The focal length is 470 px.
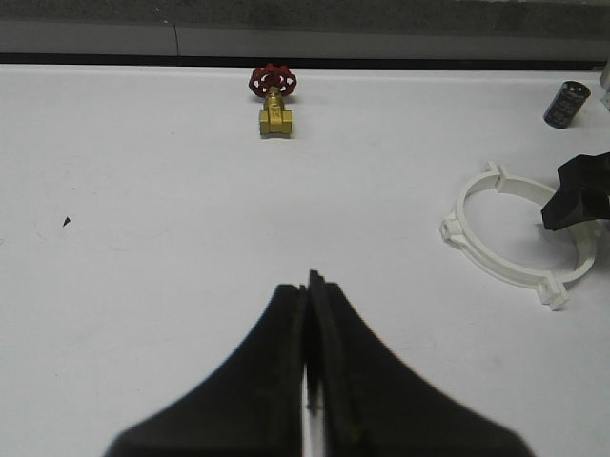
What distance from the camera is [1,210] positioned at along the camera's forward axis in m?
0.412

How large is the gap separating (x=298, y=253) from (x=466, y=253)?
0.150 m

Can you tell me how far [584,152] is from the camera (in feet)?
1.713

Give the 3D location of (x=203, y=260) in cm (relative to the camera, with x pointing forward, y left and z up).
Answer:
(39.7, 8.7, -4.5)

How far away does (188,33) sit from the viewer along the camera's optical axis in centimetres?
53.8

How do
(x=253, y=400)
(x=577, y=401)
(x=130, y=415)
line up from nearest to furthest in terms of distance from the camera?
1. (x=253, y=400)
2. (x=130, y=415)
3. (x=577, y=401)

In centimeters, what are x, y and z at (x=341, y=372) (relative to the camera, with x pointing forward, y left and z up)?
(7.7, -0.6, -2.7)

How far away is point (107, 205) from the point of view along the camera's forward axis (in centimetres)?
42.5

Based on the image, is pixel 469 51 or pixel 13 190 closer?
pixel 13 190

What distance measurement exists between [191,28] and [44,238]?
0.919 ft

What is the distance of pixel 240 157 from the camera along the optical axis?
0.477 metres

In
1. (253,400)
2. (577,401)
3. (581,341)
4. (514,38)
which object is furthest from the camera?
(514,38)

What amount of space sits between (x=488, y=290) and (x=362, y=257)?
0.109 m

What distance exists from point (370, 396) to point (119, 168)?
43.4cm

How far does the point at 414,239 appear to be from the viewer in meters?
0.428

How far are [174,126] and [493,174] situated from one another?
1.080 ft

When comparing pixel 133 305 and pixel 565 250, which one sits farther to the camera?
pixel 565 250

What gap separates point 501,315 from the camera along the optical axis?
38.6 cm

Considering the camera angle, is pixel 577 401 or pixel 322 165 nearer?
pixel 577 401

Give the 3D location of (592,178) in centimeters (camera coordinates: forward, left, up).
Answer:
(35.9, -21.8, 2.2)

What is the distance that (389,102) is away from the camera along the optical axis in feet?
1.810

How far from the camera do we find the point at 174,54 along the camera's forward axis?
0.562 m

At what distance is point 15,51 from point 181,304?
38.7 cm
